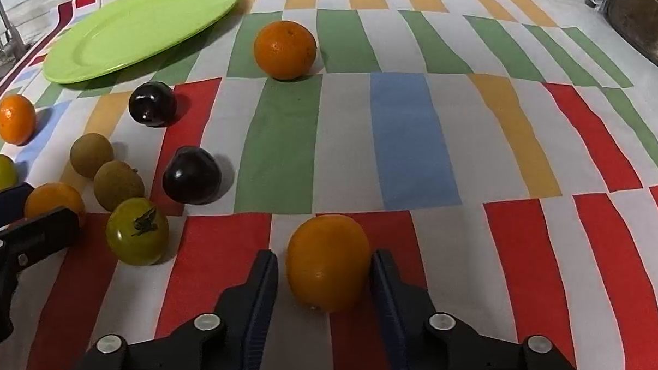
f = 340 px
Vertical direction in the photo, the green plate near (144, 23) to the striped cloth near (486, 139): down.
The vertical direction in the picture that takes the orange near (329, 250) to the green plate near (144, 23) is up.
Pushing the striped cloth near (486, 139) to the orange near (329, 250) moves it, in depth from the camera, closer
toward the green plate near (144, 23), the camera-relative depth direction for the orange near (329, 250): farther
